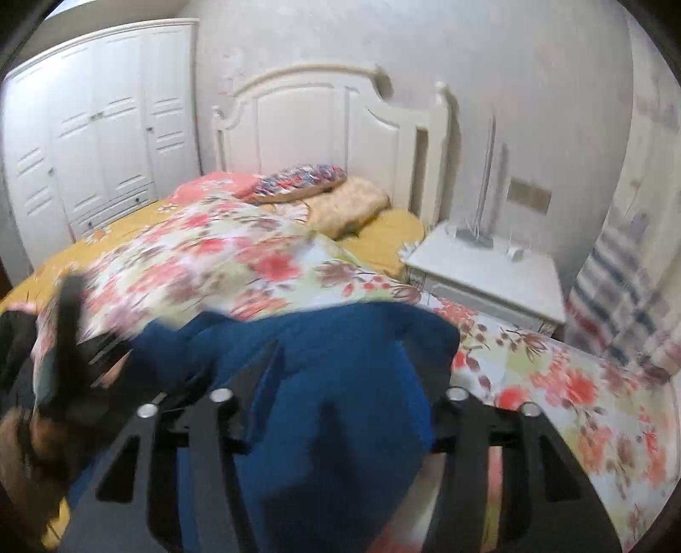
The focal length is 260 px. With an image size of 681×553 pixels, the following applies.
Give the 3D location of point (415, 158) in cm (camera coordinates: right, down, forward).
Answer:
(29.4, -48.5, 94.4)

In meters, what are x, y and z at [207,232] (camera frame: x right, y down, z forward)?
(-0.259, -0.089, 0.452)

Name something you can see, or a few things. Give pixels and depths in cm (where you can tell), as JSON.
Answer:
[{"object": "wardrobe", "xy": [94, 128]}, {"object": "white nightstand", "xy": [490, 272], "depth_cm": 71.3}, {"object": "white headboard", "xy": [324, 128], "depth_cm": 109.4}]

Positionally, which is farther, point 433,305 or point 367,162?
point 367,162

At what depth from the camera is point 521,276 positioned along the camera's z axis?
2.270 feet

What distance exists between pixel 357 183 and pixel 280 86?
722 millimetres

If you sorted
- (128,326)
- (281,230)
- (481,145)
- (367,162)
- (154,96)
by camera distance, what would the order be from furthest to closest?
(154,96), (367,162), (481,145), (281,230), (128,326)

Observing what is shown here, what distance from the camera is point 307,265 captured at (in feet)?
1.540

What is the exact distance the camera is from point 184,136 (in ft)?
5.357

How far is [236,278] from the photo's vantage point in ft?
1.341

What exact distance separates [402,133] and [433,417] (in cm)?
107.4

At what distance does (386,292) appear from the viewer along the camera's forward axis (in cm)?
40.7

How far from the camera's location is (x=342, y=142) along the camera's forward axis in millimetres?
1087

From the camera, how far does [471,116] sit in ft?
2.473

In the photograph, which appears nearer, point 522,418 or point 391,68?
point 522,418

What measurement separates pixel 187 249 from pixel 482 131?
1.009 m

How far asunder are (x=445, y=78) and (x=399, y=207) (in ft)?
1.993

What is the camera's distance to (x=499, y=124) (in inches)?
27.87
